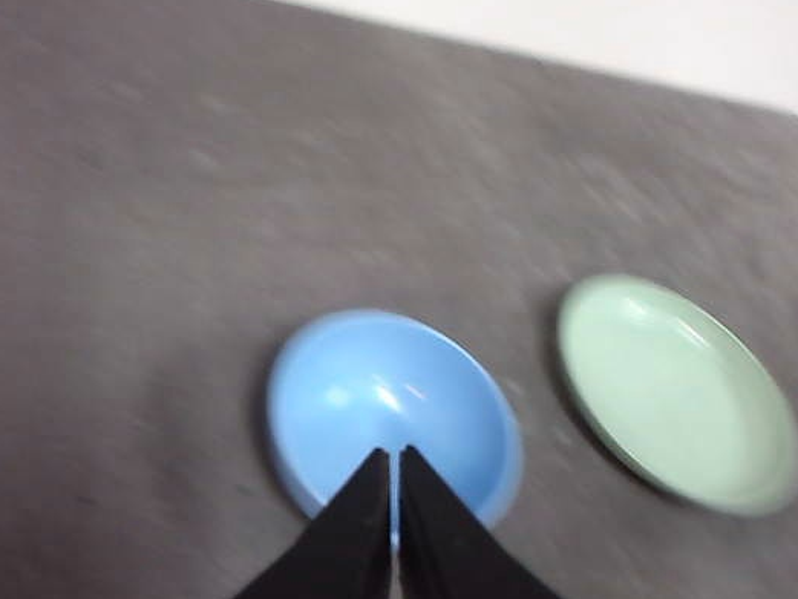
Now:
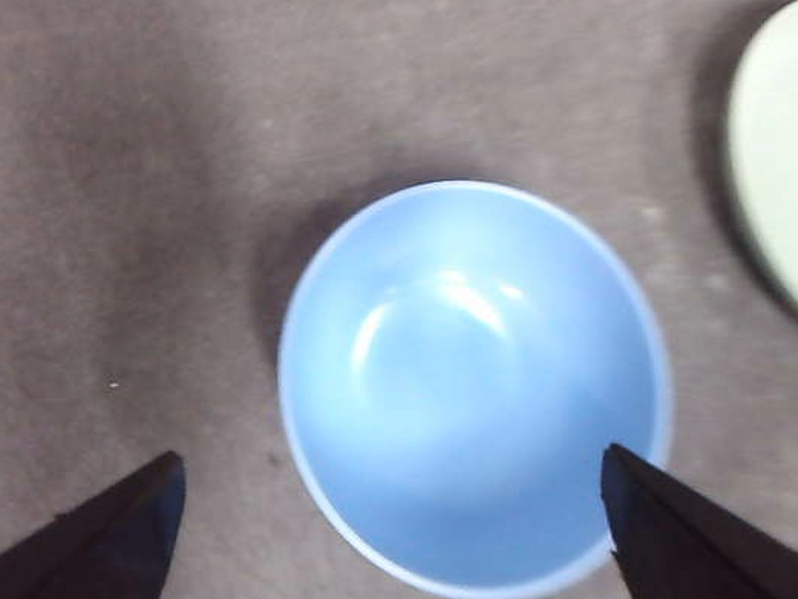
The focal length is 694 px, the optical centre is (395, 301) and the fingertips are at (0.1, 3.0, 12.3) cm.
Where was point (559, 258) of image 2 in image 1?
[451, 372]
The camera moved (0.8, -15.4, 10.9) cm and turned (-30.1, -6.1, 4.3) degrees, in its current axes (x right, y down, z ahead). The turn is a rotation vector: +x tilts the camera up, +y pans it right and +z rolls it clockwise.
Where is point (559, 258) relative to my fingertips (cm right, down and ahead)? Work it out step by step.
Same point in image 1: (451, 372)
Lens distortion: small
With the camera's turn undone = (451, 372) rotated by (30.1, 6.1, -4.3) degrees = (528, -22)
Parallax in y = -22 − 258 = -280 px
Pixels from centre = -22 − 301 = -323 px
Depth = (focal length × move down − pixels from centre × move ahead) ÷ parallax = (694 × (-15.4) − (-323) × 10.9) ÷ (-280) = (-10687.6 − (-3520.7)) ÷ (-280) = -7166.9 ÷ (-280) = 25.6 cm
Right of the camera = (x − centre x) × depth ÷ focal length = (559 − 395) × 25.6 ÷ 694 = 6.0 cm
Down from the camera = (y − centre y) × depth ÷ focal length = (258 − 301) × 25.6 ÷ 694 = -1.6 cm
Offset = (right, down, depth) − fingertips = (6.0, -1.6, 25.6) − (0.1, 3.0, 12.3) = (5.9, -4.6, 13.3) cm
If I closed now, would that point be between the fingertips? no
